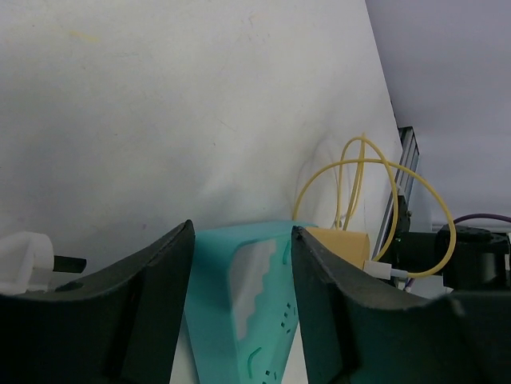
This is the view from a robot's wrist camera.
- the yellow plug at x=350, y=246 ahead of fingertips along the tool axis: 2.1 cm
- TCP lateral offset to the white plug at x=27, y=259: Left: 7.7 cm
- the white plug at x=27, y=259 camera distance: 11.3 cm
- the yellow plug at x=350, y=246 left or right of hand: Right
